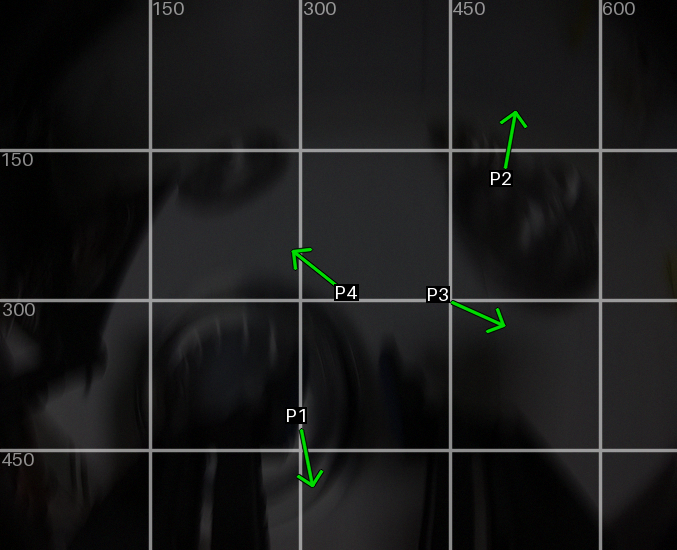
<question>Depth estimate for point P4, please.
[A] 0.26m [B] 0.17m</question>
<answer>[A] 0.26m</answer>
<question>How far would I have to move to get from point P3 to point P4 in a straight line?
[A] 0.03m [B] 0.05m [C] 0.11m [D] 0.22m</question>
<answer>[D] 0.22m</answer>
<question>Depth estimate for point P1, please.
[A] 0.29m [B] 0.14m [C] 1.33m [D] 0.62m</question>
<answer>[B] 0.14m</answer>
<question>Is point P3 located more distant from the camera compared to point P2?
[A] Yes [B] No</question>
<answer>[B] No</answer>
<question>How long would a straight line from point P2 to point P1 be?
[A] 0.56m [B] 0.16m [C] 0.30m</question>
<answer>[A] 0.56m</answer>
